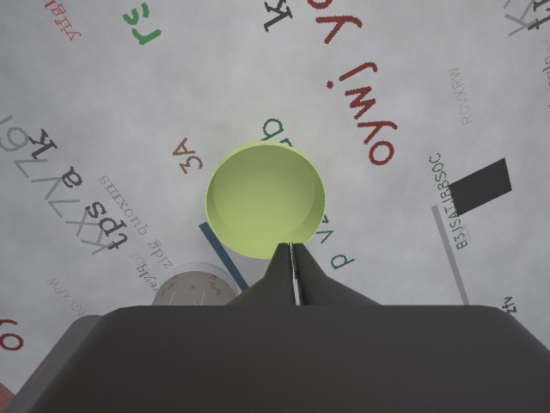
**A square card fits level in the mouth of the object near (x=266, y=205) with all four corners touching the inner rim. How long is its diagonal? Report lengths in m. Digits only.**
0.084

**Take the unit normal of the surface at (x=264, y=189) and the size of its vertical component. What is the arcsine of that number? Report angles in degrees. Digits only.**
90

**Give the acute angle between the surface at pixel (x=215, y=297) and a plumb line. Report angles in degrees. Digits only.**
0

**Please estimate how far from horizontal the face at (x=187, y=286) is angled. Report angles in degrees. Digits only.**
90

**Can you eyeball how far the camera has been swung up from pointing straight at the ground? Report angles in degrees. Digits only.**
20

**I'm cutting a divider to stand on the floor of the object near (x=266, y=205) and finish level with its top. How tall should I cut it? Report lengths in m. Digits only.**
0.028

